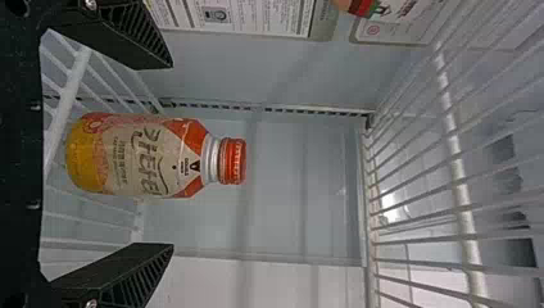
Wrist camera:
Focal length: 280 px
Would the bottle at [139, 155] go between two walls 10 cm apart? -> Yes.
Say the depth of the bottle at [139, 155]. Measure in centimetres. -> 19.8 cm.
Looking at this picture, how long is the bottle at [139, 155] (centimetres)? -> 13.2 cm.
